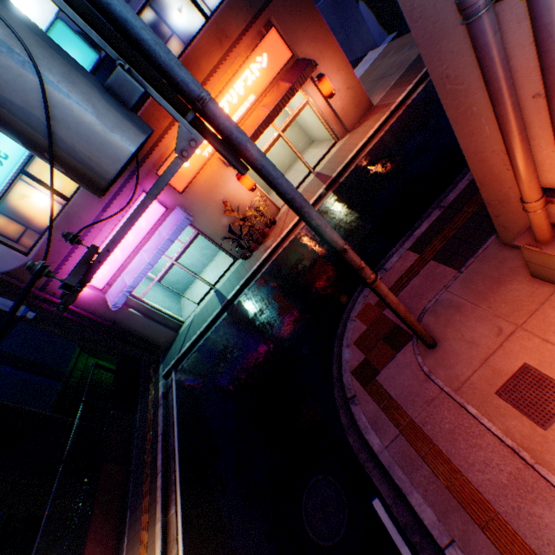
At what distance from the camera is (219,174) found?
12.0 meters

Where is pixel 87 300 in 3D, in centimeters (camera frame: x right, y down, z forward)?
(-815, 98, 1188)

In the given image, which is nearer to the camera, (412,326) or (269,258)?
(412,326)

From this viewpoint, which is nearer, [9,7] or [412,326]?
[9,7]

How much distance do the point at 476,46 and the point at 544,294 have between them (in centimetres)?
405

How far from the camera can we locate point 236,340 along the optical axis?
1050 centimetres

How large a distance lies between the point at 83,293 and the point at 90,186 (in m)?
11.6

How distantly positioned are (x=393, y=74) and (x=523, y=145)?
1345 cm

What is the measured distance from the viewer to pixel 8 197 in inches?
399

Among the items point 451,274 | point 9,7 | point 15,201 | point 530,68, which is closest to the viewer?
point 9,7

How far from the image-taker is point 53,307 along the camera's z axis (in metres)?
11.3

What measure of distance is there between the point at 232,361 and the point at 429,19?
9.58 m

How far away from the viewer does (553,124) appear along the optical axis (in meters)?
2.60

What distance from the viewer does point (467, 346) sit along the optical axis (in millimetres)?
4906

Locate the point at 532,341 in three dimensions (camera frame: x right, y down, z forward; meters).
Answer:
(3.98, 1.00, 4.34)

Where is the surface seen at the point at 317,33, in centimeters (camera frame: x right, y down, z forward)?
(159, -961, 1093)

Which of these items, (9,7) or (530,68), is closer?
(9,7)

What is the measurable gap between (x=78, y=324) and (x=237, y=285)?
7119 mm

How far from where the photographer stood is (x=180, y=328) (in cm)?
1425

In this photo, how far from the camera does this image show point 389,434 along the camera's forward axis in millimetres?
4992

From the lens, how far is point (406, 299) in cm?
625

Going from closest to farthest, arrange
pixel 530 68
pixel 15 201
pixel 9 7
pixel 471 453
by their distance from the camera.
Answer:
pixel 9 7 → pixel 530 68 → pixel 471 453 → pixel 15 201

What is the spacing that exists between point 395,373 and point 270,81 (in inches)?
454
